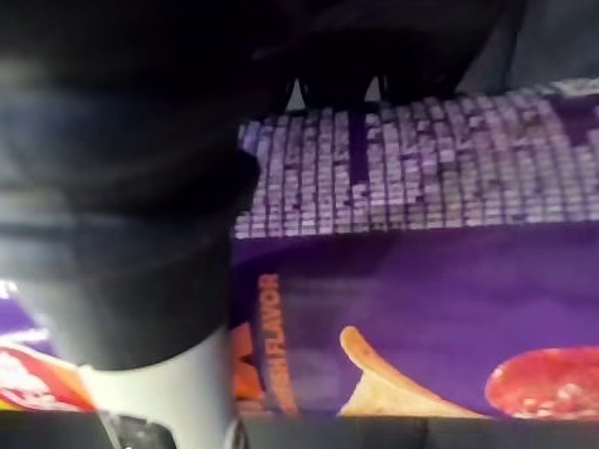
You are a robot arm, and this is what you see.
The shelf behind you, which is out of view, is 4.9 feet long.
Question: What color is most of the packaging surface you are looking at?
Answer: Mostly purple.

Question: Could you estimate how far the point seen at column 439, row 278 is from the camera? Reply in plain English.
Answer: I'd say 7 cm.

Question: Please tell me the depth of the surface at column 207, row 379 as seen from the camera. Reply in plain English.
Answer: Depth: 6 cm.

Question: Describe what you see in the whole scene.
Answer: A purple snack package fills much of the view, with orange lettering, a picture of a chip and a red shape printed on it. A wide band of small pale blocks runs along its upper part. A dark, blurry object with a whitish lower end covers much of the left side.

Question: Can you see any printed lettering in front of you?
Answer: Yes, orange lettering.

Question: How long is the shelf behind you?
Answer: The shelf behind me is 4.9 feet long.

